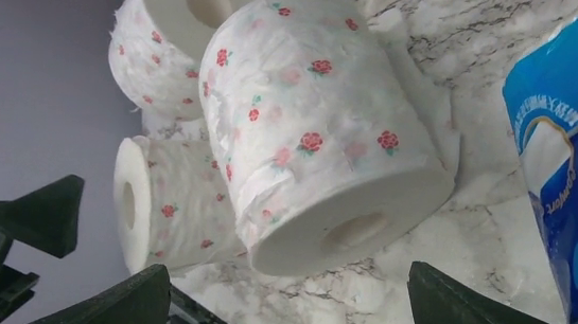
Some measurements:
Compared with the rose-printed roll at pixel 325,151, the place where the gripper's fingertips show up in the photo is lower.
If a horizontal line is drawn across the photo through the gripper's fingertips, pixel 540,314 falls below it.
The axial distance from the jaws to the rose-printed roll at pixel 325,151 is 51 millimetres.
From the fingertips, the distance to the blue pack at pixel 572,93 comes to 99 millimetres.
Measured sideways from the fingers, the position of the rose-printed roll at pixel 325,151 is 15 millimetres to the right.
